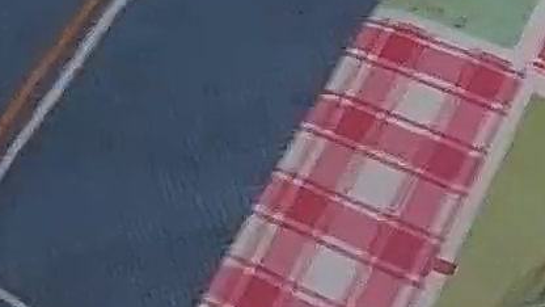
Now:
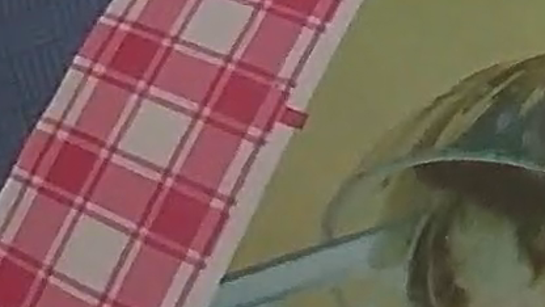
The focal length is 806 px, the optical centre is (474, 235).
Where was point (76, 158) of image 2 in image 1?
[263, 290]
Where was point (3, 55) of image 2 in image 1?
[188, 196]
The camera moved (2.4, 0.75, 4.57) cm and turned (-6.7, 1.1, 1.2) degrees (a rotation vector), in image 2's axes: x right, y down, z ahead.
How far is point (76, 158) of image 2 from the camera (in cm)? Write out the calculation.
Same point in image 1: (263, 290)
Lens distortion: too large to triangulate
Depth by eye ≈ 14.6 cm
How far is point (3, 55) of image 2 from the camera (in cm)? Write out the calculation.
Same point in image 1: (188, 196)
Lens distortion: too large to triangulate
Depth by eye ≈ 15.1 cm
